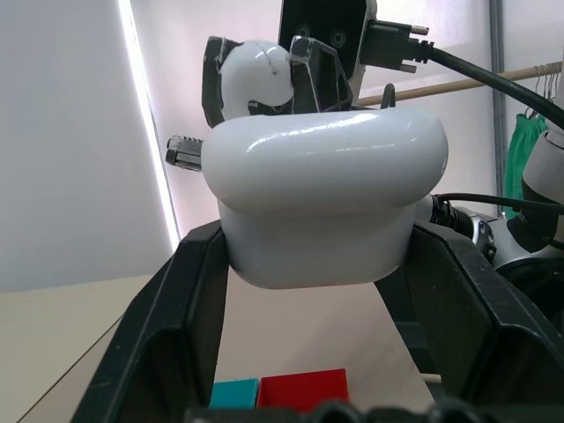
[request] If you measured straight from the spot at pixel <204, 291> to the spot at pixel <274, 210> with a ruler, what would you get in inches?
[reply] 0.9 inches
[request] Estimate depth: the spot at pixel <427, 210>. I need it in inches.
[reply] 12.3 inches
[request] Depth to the spot at pixel <522, 253>, please. I need it in inches.
[reply] 11.9 inches
[request] Give me the depth of the spot at pixel <263, 75>. I need it in inches.
[reply] 3.7 inches
[request] What is the distance between the spot at pixel <502, 307> and the spot at pixel <263, 75>, measured point to point in inches?
[reply] 3.0 inches
[request] how far the spot at pixel <427, 210> from the spot at pixel <522, 253>
I need it in inches.
[reply] 3.5 inches
[request] How far away from the viewer does the spot at pixel <204, 291> sit in inches?
[reply] 2.7 inches
